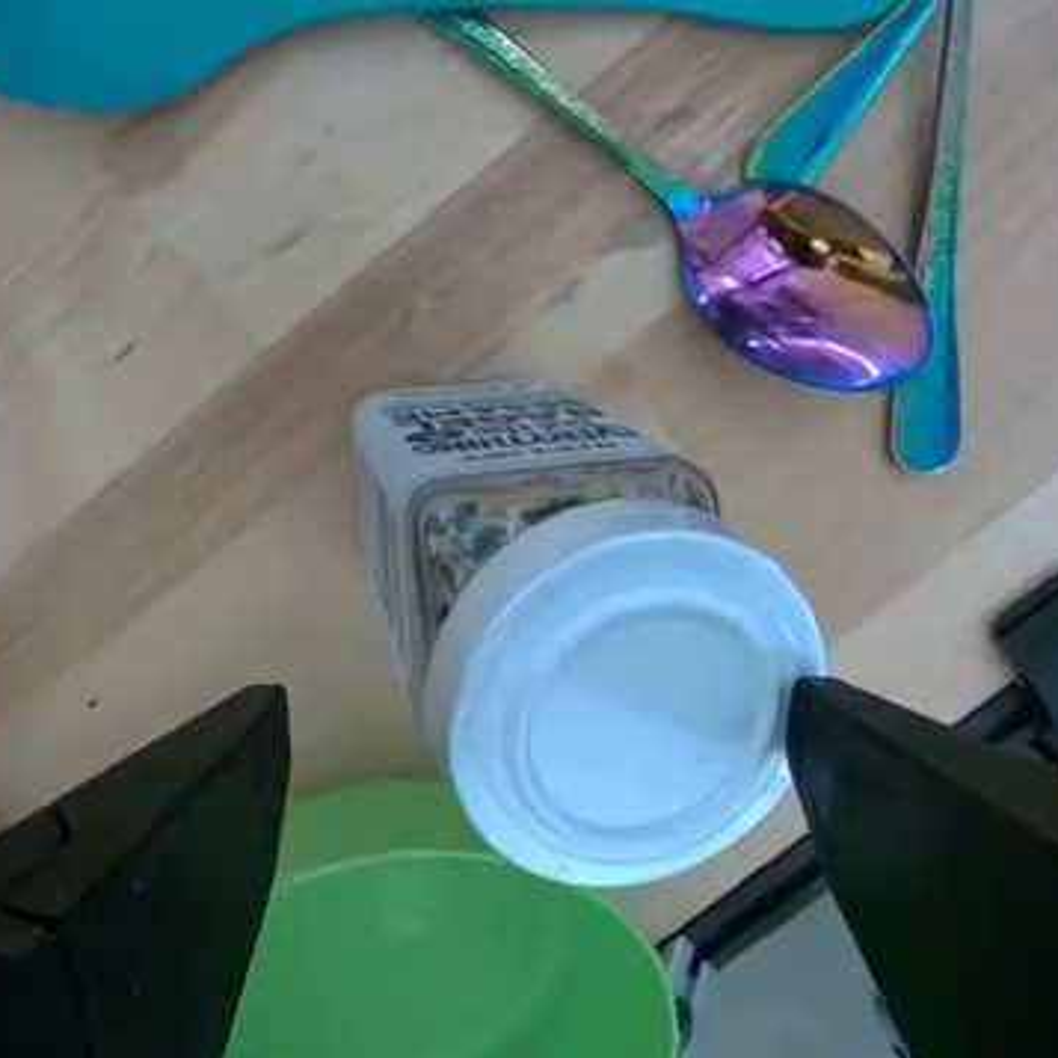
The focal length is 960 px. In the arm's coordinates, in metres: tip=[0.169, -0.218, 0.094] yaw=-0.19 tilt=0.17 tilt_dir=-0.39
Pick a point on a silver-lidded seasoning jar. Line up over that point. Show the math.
Silver-lidded seasoning jar: at (484, 454)
Where the gripper would land: (532, 710)
Offset right in the image ≈ 0.002 m
Offset up in the image ≈ 0.019 m
Image right, in the arm's axes = (cos(yaw), sin(yaw)) = (cos(-0.19), sin(-0.19)) = (0.982, -0.189)
Image up, in the arm's axes = (-sin(yaw), cos(yaw)) = (0.189, 0.982)
Move = offset right · image right + offset up · image up = 0.002 · (0.982, -0.189) + 0.019 · (0.189, 0.982) = (0.006, 0.018) m
Target = tip + move = (0.169, -0.218) + (0.006, 0.018) = (0.175, -0.200) m
Distance to move = √(0.006² + 0.018²) = 0.019 m
Lined up already (within 0.02 m)? 0.019 < 0.02, so yes
